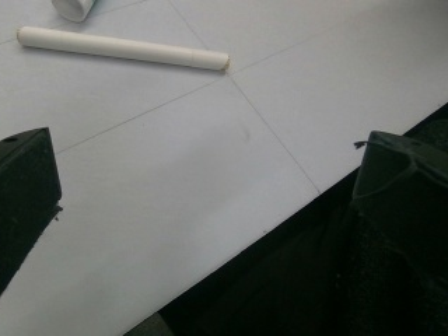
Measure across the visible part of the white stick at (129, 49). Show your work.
Actual size ≈ 14.6 cm
Endpoints: (17, 35), (229, 63)
Size in the image = √((229 - 17)² + (63 - 35)²) = 214 px
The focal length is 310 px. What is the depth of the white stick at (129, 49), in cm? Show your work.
Depth = focal length × actual size / size in the image = 310 × 14.6 / 214 = 21.1 cm
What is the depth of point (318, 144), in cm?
21.8
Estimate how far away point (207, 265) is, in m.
0.172
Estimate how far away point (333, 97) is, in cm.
23.8
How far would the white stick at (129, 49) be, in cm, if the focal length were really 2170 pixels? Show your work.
Depth = focal length × actual size / size in the image = 2170 × 14.6 / 214 = 148.0 cm
